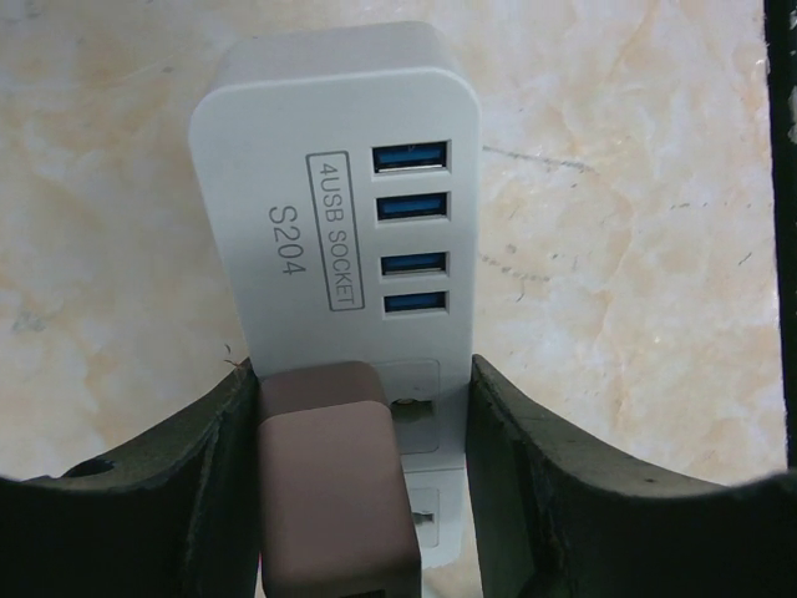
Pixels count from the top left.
Depth to the white power strip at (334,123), please.
(A) 0.06 m
(B) 0.04 m
(C) 0.09 m
(D) 0.03 m

(C) 0.09 m

